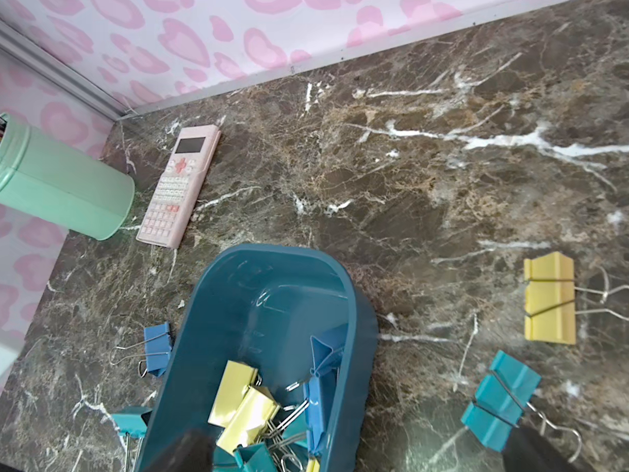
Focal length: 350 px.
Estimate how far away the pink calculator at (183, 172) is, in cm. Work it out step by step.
Actual size: about 16.2 cm
Opposite edges: (156, 244), (202, 126)
Apparent size = sqrt((202 - 156)^2 + (244 - 126)^2) = 127 px
Depth = focal length * actual size / apparent size = 350 * 16.2 / 127 = 44.6 cm
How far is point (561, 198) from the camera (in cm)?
24.5
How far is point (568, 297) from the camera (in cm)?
21.3
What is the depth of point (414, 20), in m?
0.382
